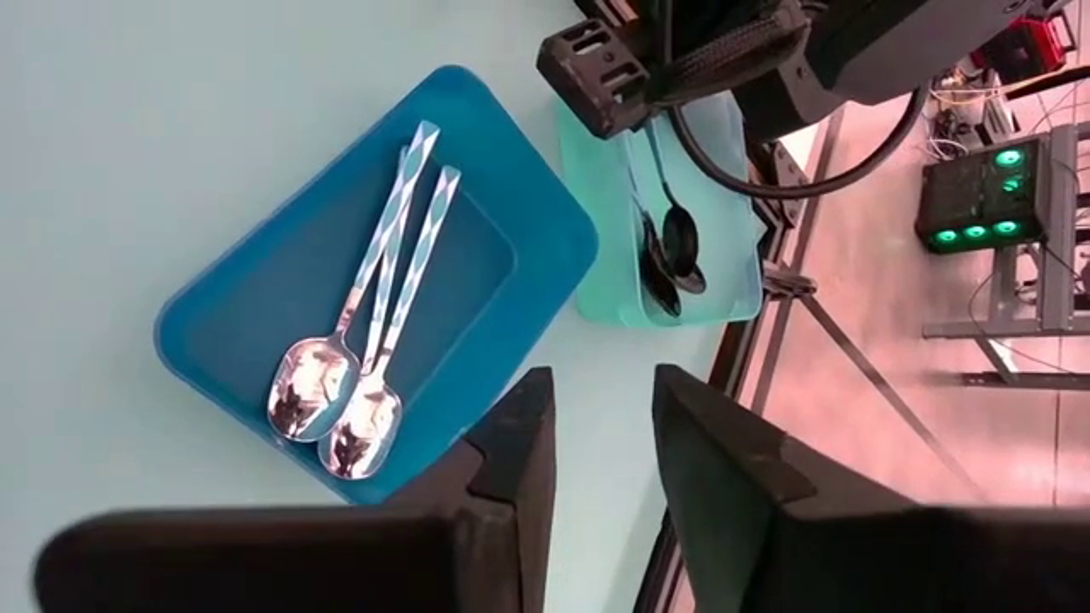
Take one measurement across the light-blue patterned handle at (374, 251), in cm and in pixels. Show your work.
Physical span ≈ 12.5 cm
Edges: (339, 334), (430, 123)
Span in the image = sqrt((430 - 339)^2 + (334 - 123)^2) = 230 px
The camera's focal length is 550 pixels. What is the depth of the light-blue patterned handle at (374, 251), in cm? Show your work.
Depth = focal length * physical span / span in the image = 550 * 12.5 / 230 = 29.9 cm
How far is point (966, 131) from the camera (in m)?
3.573
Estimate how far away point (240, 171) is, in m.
0.268
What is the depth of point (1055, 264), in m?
2.811
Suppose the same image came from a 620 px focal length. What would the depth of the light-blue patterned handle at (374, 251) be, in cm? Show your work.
Depth = focal length * physical span / span in the image = 620 * 12.5 / 230 = 33.7 cm
